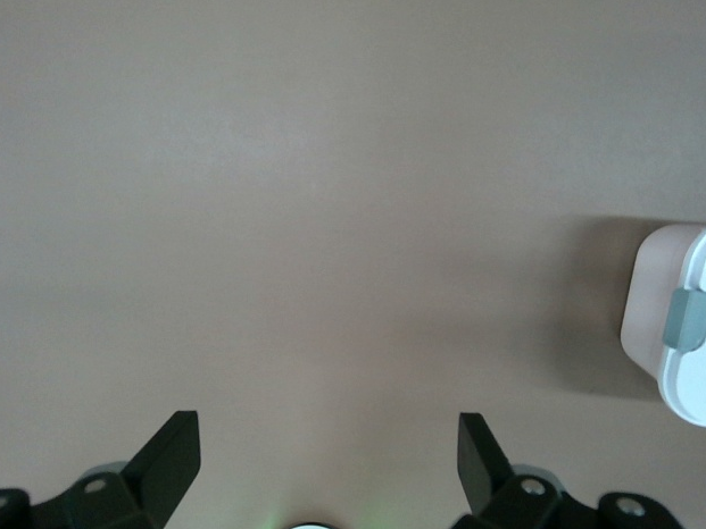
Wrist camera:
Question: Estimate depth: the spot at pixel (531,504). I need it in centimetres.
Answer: 9.7 centimetres, roughly.

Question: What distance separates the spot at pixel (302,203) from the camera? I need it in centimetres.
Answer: That's 60.5 centimetres.

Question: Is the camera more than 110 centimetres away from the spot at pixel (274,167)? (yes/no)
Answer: No.

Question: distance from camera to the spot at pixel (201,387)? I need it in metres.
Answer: Somewhere near 0.655 metres.

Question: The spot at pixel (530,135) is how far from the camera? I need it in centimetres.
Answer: Approximately 57.7 centimetres.

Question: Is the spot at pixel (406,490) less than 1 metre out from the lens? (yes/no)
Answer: Yes.

